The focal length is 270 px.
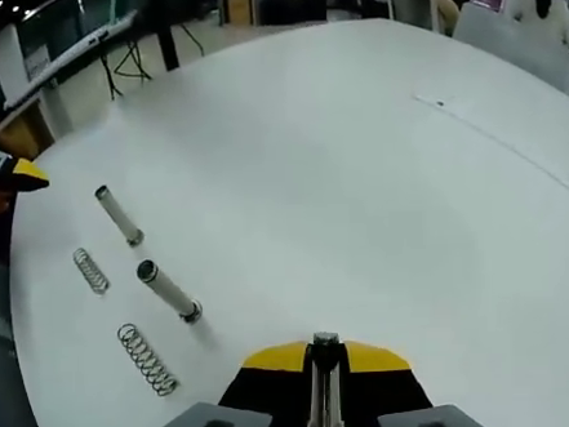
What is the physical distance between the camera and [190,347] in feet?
0.496

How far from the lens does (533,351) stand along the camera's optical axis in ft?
0.361

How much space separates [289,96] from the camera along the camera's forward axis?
35.5 cm

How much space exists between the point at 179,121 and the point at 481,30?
1.030m

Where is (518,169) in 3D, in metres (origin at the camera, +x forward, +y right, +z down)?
(0.228, 0.267, -0.056)

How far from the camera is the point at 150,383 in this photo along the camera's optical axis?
0.135 meters

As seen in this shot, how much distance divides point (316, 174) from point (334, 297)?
11.6cm

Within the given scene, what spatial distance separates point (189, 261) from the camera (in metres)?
0.194

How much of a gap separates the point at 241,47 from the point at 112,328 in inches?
24.97

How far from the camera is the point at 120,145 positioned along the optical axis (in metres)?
0.330

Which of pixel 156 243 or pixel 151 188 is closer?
pixel 156 243

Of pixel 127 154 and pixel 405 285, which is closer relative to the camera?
pixel 405 285

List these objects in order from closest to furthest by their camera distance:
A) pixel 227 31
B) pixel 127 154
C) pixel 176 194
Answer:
pixel 176 194
pixel 127 154
pixel 227 31

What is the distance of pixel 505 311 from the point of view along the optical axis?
13.5 cm

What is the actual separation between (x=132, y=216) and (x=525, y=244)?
0.359m

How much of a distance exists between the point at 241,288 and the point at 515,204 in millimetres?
259

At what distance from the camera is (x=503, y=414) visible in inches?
3.55

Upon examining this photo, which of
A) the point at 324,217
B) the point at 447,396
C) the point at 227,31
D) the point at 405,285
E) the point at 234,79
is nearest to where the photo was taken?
the point at 447,396

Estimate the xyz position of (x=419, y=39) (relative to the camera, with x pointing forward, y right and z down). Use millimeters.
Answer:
(610, 376, -520)

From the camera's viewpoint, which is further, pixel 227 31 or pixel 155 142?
pixel 227 31

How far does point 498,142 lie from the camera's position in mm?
263

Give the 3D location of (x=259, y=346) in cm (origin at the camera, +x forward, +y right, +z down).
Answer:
(14.9, -1.6, 7.8)

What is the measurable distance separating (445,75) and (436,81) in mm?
62
